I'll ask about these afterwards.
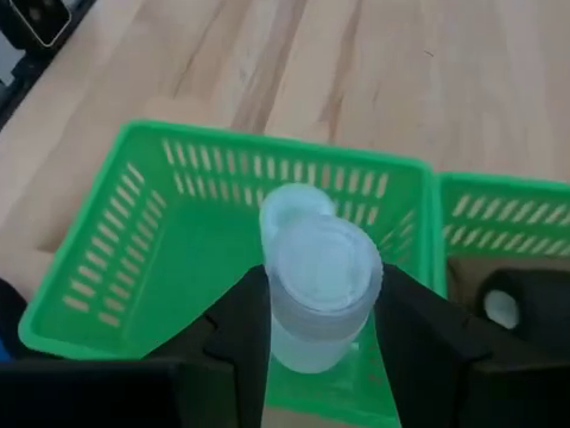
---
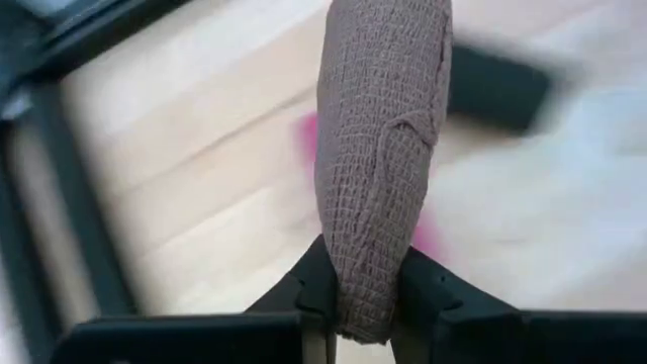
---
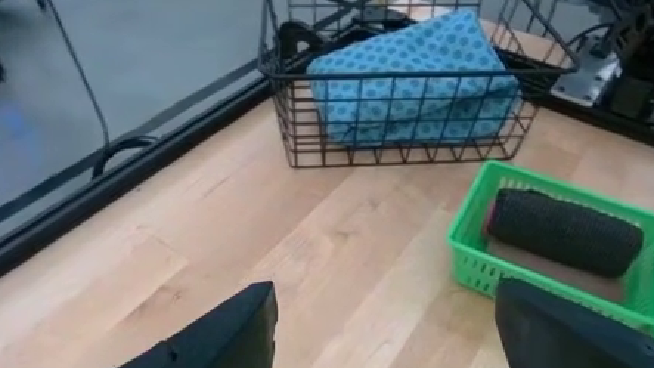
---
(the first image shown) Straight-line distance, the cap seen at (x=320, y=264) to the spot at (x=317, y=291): 0.3 inches.
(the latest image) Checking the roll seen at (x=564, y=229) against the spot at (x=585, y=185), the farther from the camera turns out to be the spot at (x=585, y=185).
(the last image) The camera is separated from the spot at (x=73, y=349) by 14.1 inches.
